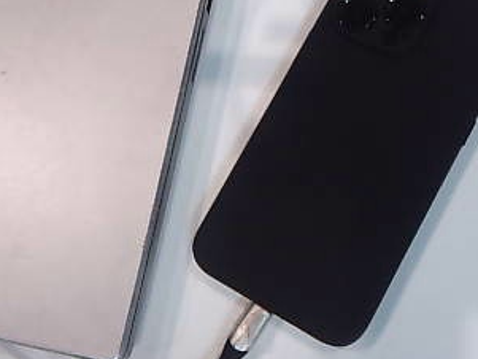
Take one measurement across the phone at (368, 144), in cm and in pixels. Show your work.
Physical span ≈ 7.8 cm
Endpoints: (274, 95), (440, 183)
Span in the image = √((440 - 274)² + (183 - 95)²) = 188 px
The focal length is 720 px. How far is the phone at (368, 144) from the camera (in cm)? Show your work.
Depth = focal length × physical span / span in the image = 720 × 7.8 / 188 = 29.9 cm
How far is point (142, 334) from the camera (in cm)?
30.5
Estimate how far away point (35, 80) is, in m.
0.321
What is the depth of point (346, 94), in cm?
30.4
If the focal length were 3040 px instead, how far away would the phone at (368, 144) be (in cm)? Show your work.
Depth = focal length × physical span / span in the image = 3040 × 7.8 / 188 = 126.1 cm
